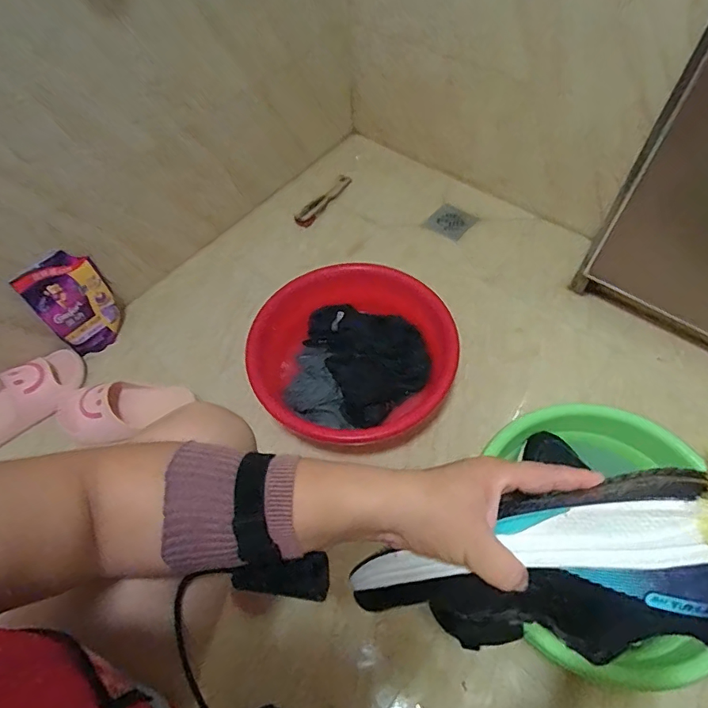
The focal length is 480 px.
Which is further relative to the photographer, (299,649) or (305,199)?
(305,199)

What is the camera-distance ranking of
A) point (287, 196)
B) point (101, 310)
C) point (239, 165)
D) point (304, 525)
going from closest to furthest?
point (304, 525)
point (101, 310)
point (239, 165)
point (287, 196)

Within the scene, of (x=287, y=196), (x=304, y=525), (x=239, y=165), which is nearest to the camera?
(x=304, y=525)

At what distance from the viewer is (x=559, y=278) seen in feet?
3.494

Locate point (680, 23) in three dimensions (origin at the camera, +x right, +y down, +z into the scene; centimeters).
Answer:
(52.0, -52.7, 76.9)

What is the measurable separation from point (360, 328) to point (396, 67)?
0.739 meters

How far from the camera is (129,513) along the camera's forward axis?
32.6cm

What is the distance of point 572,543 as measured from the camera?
30.5 cm

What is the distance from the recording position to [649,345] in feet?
3.087

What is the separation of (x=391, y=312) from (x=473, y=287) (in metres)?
0.246

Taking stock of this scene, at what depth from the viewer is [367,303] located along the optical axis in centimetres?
95.3

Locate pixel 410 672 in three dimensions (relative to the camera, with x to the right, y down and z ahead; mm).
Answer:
(82, 461, 698)

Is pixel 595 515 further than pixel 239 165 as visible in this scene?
No

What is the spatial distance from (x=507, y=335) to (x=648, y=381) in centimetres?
27.1

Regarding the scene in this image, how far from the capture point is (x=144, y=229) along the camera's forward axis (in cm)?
101.8

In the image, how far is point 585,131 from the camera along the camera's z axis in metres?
1.013

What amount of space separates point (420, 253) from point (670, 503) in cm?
92.9

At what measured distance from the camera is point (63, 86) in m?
0.700

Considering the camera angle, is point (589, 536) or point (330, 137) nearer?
point (589, 536)

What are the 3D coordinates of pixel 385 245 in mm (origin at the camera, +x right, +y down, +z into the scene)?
(75, -260, 1153)

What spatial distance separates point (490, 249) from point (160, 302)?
0.765 metres

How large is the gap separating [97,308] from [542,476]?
891 mm

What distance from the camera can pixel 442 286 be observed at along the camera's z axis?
1079mm
